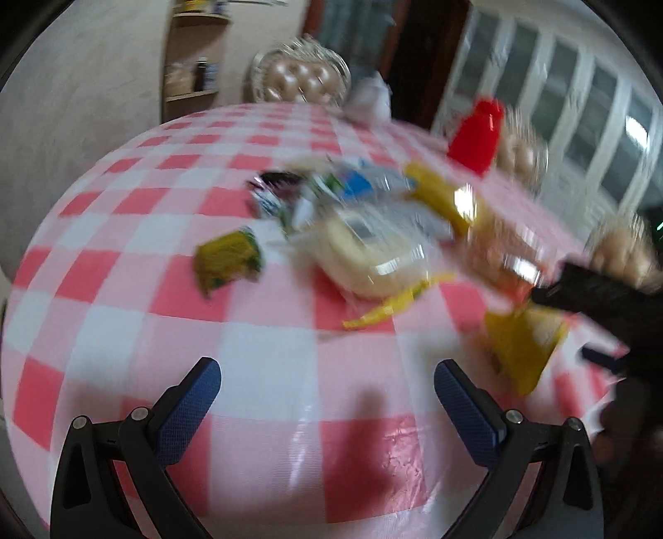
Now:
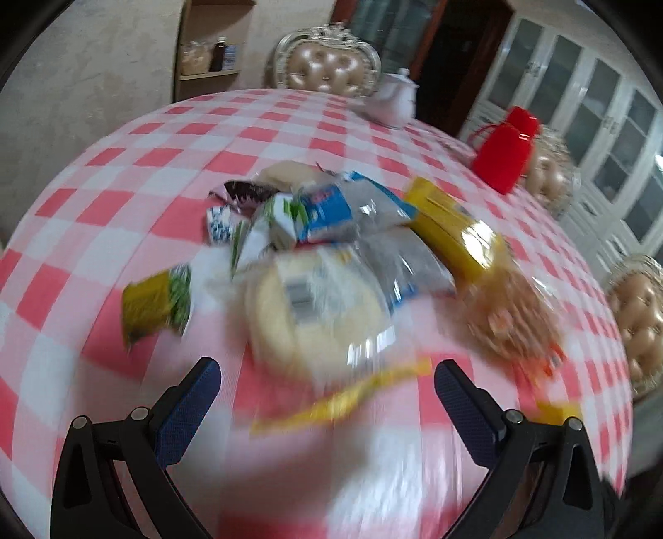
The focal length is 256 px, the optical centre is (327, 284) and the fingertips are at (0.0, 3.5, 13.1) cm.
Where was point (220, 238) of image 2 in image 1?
[270, 211]
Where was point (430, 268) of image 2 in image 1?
[435, 222]
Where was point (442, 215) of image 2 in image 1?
[436, 185]
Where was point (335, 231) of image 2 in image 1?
[360, 198]
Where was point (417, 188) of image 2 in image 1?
[412, 168]
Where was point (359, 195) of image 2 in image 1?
[372, 173]
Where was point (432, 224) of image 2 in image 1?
[429, 192]
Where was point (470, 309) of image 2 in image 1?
[469, 250]
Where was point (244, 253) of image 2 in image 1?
[300, 216]
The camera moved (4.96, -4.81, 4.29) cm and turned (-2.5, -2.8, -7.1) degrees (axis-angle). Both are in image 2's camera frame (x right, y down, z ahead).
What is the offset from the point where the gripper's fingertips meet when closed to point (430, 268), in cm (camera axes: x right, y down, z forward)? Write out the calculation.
Match in image 1: (435, 222)
Lens distortion: too large to triangulate
Depth ~ 19.1 cm
Right of the camera ~ 8.2 cm
Down from the camera ~ -1.3 cm
From the fingertips = (right, down, depth) - fingertips = (8.2, -1.3, 19.1) - (0.0, 3.5, 13.1) = (8.2, -4.8, 6.0) cm
Between the fingers? no
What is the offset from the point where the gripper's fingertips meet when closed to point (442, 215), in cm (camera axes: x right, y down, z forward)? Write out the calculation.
Match in image 1: (436, 185)
Lens distortion: too large to triangulate
Depth ~ 21.2 cm
Right of the camera ~ 10.6 cm
Down from the camera ~ -6.4 cm
From the fingertips = (right, down, depth) - fingertips = (10.6, -6.4, 21.2) - (0.0, 3.5, 13.1) = (10.6, -9.9, 8.1) cm
Between the fingers? no
